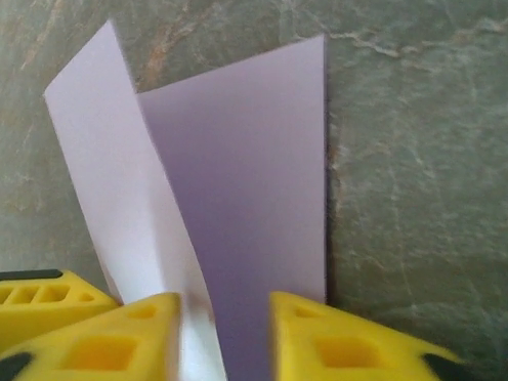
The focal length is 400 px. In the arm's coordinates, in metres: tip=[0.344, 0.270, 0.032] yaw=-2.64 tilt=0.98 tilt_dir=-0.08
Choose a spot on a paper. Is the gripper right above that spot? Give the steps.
Paper: at (226, 176)
Spot straight below the gripper: (261, 301)
Gap right in the picture ≈ -0.013 m
Gap up in the picture ≈ 0.031 m
Picture right, in the arm's axes = (cos(yaw), sin(yaw)) = (cos(-2.64), sin(-2.64)) = (-0.877, -0.481)
Picture up, in the arm's axes = (-sin(yaw), cos(yaw)) = (0.481, -0.877)
Move = gap right × picture right + gap up × picture up = -0.013 × (-0.877, -0.481) + 0.031 × (0.481, -0.877) = (0.026, -0.021) m
New position = tip + move = (0.344, 0.270) + (0.026, -0.021) = (0.370, 0.249) m
Distance to move = √(0.026² + (-0.021)²) = 0.033 m
Lined up (within 0.02 m)? 0.033 ≥ 0.02, so no
